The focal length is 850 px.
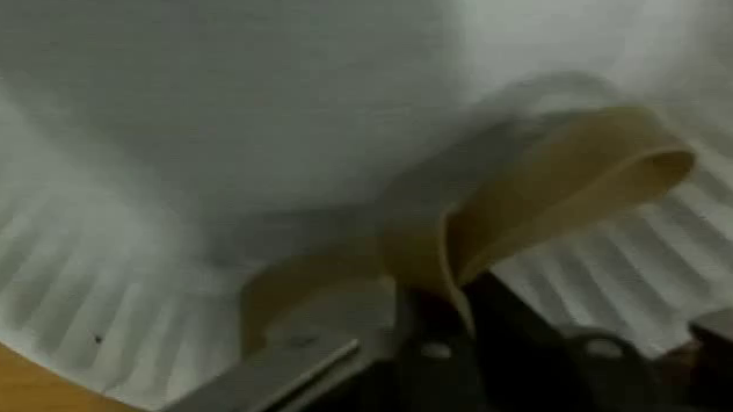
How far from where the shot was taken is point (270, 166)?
18.6 cm

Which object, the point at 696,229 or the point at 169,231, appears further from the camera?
the point at 169,231

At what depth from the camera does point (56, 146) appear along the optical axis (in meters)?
0.186

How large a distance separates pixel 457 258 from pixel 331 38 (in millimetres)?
51

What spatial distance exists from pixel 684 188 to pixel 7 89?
0.142 m

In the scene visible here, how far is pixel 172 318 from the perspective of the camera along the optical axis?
197 millimetres

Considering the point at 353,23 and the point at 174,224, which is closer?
the point at 353,23

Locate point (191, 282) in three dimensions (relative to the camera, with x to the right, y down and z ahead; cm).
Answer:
(-4.1, 1.8, 19.8)

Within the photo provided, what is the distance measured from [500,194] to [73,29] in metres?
0.094

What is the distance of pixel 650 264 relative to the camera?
17.5cm

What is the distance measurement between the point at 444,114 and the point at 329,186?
3.0 centimetres

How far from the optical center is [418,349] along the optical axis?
0.127 meters

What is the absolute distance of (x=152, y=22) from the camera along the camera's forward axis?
0.569 ft

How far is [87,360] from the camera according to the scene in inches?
7.34

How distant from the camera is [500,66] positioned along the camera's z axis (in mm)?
170

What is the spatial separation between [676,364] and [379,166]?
0.237ft

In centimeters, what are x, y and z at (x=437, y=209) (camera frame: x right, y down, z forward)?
(1.5, 0.1, 18.4)

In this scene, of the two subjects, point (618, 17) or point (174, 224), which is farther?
point (174, 224)

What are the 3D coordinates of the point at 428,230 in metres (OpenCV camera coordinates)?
(0.011, 0.005, 0.161)

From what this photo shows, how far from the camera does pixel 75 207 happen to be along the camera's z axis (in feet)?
0.630

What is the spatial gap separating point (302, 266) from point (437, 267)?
0.043 meters
